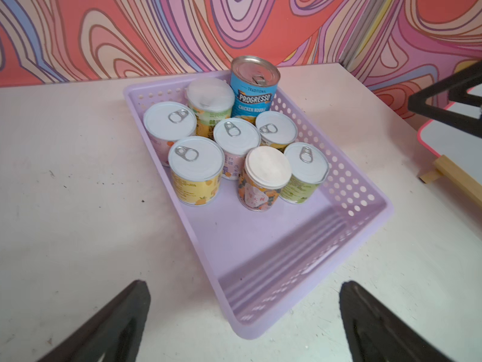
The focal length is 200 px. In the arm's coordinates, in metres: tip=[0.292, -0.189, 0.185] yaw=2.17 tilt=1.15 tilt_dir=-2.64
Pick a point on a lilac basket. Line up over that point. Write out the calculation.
Lilac basket: pixel (267, 255)
Spot straight below the gripper: (214, 325)
Offset right in the image ≈ 0.069 m
Offset up in the image ≈ 0.076 m
Image right, in the arm's axes = (cos(yaw), sin(yaw)) = (cos(2.17), sin(2.17)) = (-0.564, 0.826)
Image up, in the arm's axes = (-sin(yaw), cos(yaw)) = (-0.826, -0.564)
Move = offset right × image right + offset up × image up = 0.069 × (-0.564, 0.826) + 0.076 × (-0.826, -0.564) = (-0.102, 0.014) m
Target = tip + move = (0.292, -0.189) + (-0.102, 0.014) = (0.190, -0.175) m
Distance to move = √((-0.102)² + 0.014²) = 0.103 m
Lined up to begin with (within 0.02 m)? 0.103 ≥ 0.02, so no
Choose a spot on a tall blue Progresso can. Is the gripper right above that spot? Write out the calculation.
Tall blue Progresso can: pixel (255, 76)
Spot straight below the gripper: (214, 325)
Offset right in the image ≈ 0.033 m
Offset up in the image ≈ 0.309 m
Image right, in the arm's axes = (cos(yaw), sin(yaw)) = (cos(2.17), sin(2.17)) = (-0.564, 0.826)
Image up, in the arm's axes = (-sin(yaw), cos(yaw)) = (-0.826, -0.564)
Move = offset right × image right + offset up × image up = 0.033 × (-0.564, 0.826) + 0.309 × (-0.826, -0.564) = (-0.274, -0.147) m
Target = tip + move = (0.292, -0.189) + (-0.274, -0.147) = (0.018, -0.336) m
Distance to move = √((-0.274)² + (-0.147)²) = 0.311 m
Lined up (within 0.02 m)? 0.311 ≥ 0.02, so no
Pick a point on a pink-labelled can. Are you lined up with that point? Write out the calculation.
Pink-labelled can: pixel (235, 133)
Spot straight below the gripper: (214, 325)
Offset right in the image ≈ 0.009 m
Offset up in the image ≈ 0.228 m
Image right, in the arm's axes = (cos(yaw), sin(yaw)) = (cos(2.17), sin(2.17)) = (-0.564, 0.826)
Image up, in the arm's axes = (-sin(yaw), cos(yaw)) = (-0.826, -0.564)
Move = offset right × image right + offset up × image up = 0.009 × (-0.564, 0.826) + 0.228 × (-0.826, -0.564) = (-0.193, -0.121) m
Target = tip + move = (0.292, -0.189) + (-0.193, -0.121) = (0.099, -0.310) m
Distance to move = √((-0.193)² + (-0.121)²) = 0.228 m
Lined up (within 0.02 m)? 0.228 ≥ 0.02, so no
